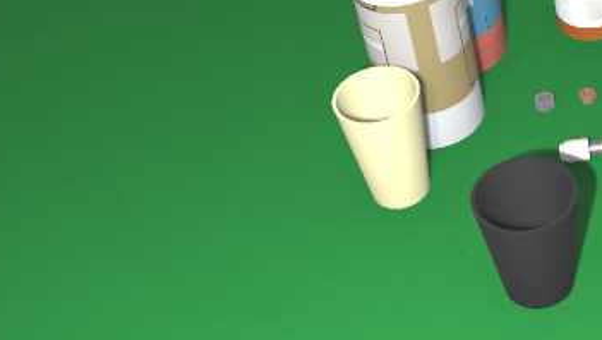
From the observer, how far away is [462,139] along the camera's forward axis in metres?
1.072

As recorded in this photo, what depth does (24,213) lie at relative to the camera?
3.756 ft

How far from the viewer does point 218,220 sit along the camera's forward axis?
1075 millimetres

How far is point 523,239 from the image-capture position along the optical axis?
85.3cm

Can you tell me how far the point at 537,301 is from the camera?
2.993 ft

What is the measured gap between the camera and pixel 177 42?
1279 mm

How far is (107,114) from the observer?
48.08 inches

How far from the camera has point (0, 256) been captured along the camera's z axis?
111.1 centimetres

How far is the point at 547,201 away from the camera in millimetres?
916
